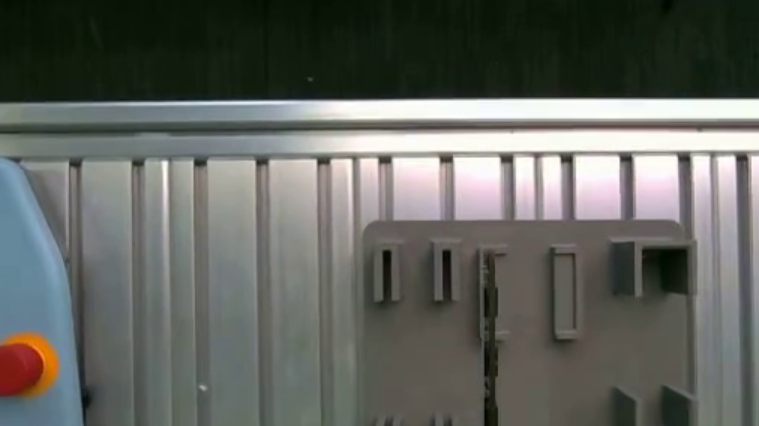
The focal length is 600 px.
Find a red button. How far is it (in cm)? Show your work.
Pixel: (11, 368)
Edge pixels: (10, 344), (10, 395)
Apparent span = 395 − 344 = 51 px
True span ≈ 2.8 cm
Depth = focal length × true span / apparent span = 600 × 2.8 / 51 = 32.9 cm
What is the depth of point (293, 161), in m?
0.383
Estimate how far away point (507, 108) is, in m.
0.389
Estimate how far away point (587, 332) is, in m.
0.383
